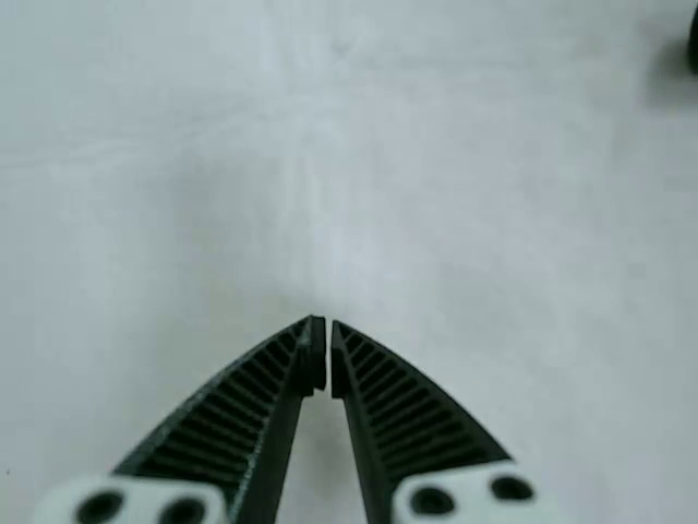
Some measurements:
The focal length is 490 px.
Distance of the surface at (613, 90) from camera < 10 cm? No.
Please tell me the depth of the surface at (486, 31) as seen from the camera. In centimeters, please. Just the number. 15.4
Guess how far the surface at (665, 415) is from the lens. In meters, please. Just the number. 0.122
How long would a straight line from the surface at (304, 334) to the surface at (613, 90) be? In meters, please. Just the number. 0.109
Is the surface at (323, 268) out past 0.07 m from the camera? Yes.
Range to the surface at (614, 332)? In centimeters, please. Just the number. 12.8
